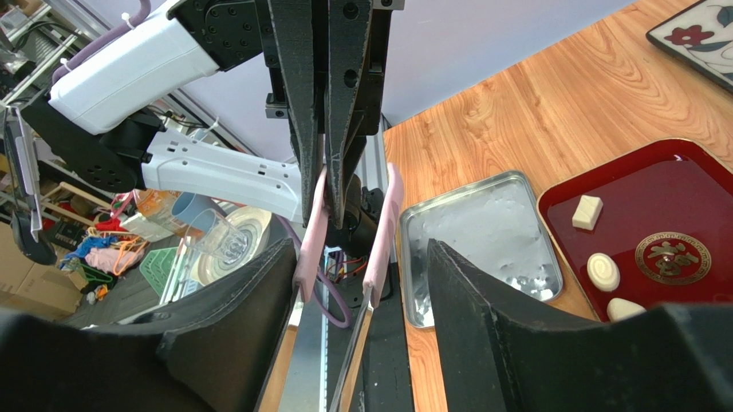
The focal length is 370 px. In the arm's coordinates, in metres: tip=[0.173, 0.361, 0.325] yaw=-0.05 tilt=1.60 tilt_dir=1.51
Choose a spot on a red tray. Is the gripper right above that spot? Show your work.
Red tray: at (662, 187)
Where the gripper would land: (526, 407)
Gap right in the image ≈ 0.194 m
Gap up in the image ≈ 0.185 m
Image right, in the arm's axes = (cos(yaw), sin(yaw)) = (cos(-0.05), sin(-0.05)) = (0.999, -0.050)
Image up, in the arm's axes = (-sin(yaw), cos(yaw)) = (0.050, 0.999)
Move = gap right · image right + gap up · image up = 0.194 · (0.999, -0.050) + 0.185 · (0.050, 0.999) = (0.203, 0.175) m
New position = tip + move = (0.173, 0.361) + (0.203, 0.175) = (0.376, 0.536) m
Distance to move = √(0.203² + 0.175²) = 0.268 m
Lined up (within 0.02 m)? 0.268 ≥ 0.02, so no
